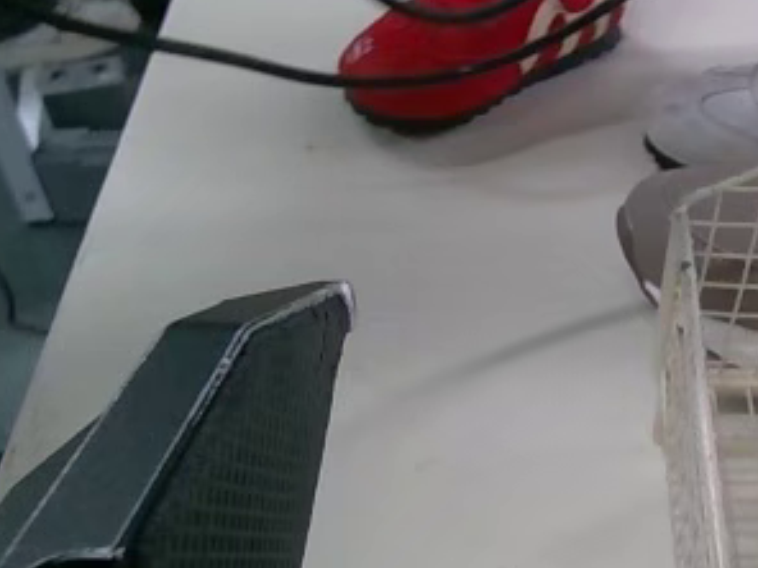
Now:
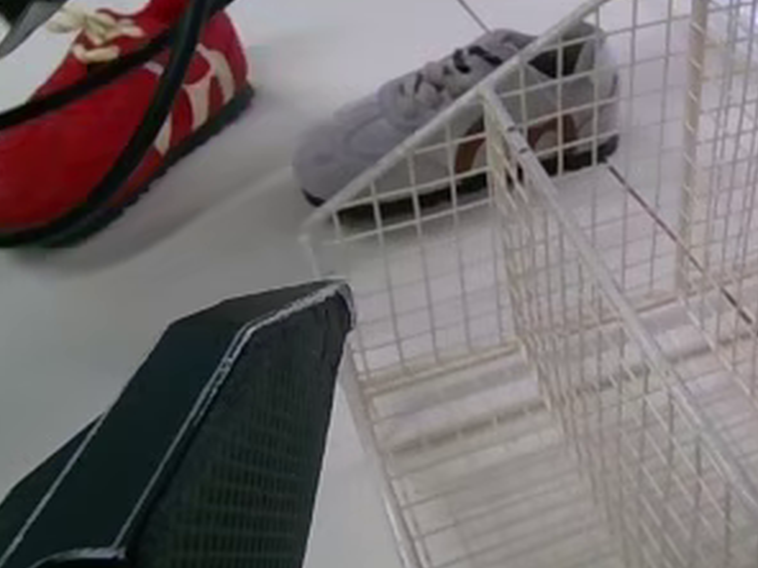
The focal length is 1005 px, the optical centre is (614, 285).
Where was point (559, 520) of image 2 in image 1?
out of view
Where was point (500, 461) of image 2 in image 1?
out of view
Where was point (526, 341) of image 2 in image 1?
out of view
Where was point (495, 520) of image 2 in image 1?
out of view
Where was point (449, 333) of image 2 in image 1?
out of view
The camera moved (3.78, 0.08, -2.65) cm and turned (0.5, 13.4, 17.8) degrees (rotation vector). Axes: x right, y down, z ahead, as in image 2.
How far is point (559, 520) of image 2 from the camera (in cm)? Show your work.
Same point in image 1: out of view, so can't triangulate
Estimated depth ≈ 32.6 cm
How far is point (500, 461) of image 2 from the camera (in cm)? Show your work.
Same point in image 1: out of view, so can't triangulate
Estimated depth ≈ 34.4 cm
